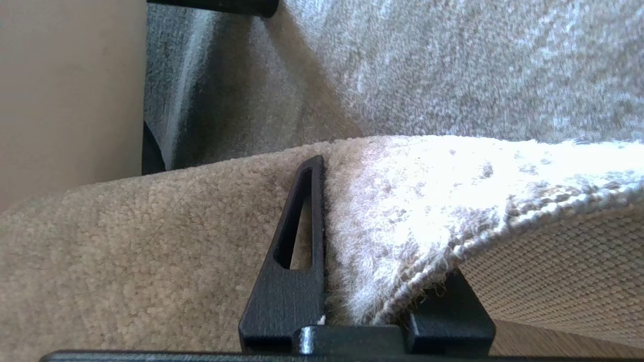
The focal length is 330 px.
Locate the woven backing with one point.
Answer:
[563,271]

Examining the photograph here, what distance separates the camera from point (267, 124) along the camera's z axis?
413 millimetres

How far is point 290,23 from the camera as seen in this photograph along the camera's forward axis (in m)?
0.355

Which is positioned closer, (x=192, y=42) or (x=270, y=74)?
(x=270, y=74)

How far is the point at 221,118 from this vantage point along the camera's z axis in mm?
500

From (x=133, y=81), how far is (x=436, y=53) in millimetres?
236

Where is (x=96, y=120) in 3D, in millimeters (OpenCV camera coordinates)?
(-173, -47, 243)

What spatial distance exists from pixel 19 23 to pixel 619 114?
336 mm

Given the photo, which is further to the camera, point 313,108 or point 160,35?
point 160,35

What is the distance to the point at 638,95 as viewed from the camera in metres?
0.162

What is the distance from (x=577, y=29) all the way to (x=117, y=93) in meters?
0.310

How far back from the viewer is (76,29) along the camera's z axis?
0.202 m

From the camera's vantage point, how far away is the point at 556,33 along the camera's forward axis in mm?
184

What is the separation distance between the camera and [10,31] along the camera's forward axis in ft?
0.591

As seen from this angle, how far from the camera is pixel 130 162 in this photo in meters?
0.289

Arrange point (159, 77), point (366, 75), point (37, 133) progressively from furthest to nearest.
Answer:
point (159, 77)
point (366, 75)
point (37, 133)

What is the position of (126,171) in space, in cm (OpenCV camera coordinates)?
(-17.9, -0.9, 28.9)

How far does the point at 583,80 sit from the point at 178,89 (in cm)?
63.1
